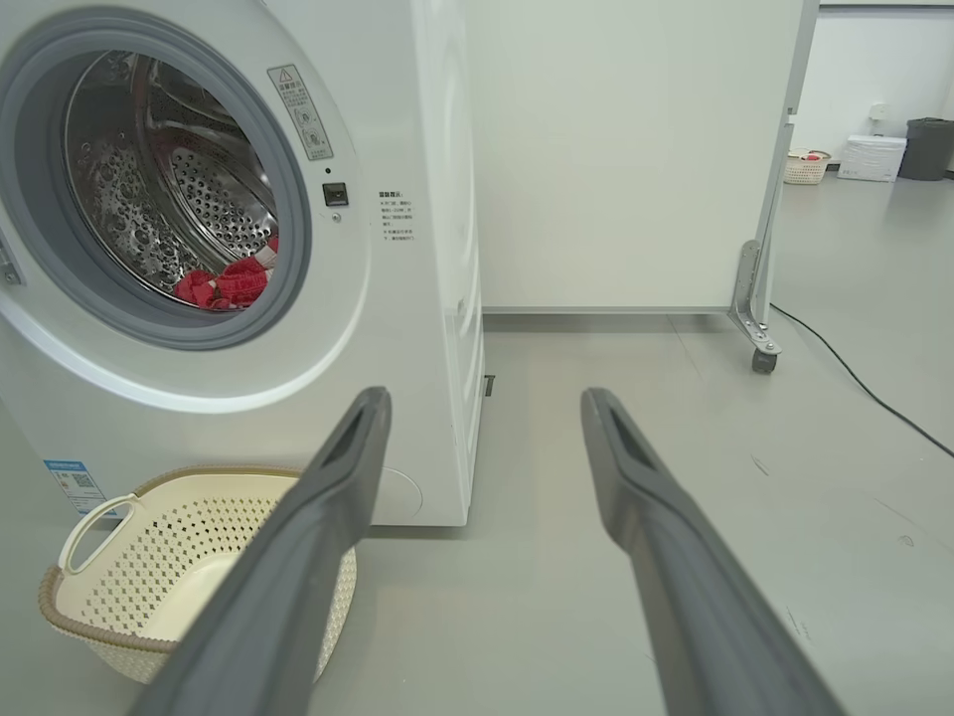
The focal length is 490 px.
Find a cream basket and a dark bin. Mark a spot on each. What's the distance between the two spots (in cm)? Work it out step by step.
Cream basket: at (124, 600), depth ≈ 54.8 cm
Dark bin: at (932, 132), depth ≈ 238.9 cm
Offset across the image ≈ 320.5 cm
Depth offset = 238.9 − 54.8 = 184.1 cm
Straight-line distance = √(offset across the image² + depth offset²) = √(320.5² + 184.1²) = 369.6 cm
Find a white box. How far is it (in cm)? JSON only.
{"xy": [875, 152], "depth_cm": 259.3}
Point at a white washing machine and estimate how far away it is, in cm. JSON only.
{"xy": [146, 142], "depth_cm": 78.9}
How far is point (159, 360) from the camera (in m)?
0.576
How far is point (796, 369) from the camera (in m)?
1.043
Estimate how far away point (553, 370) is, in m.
1.086
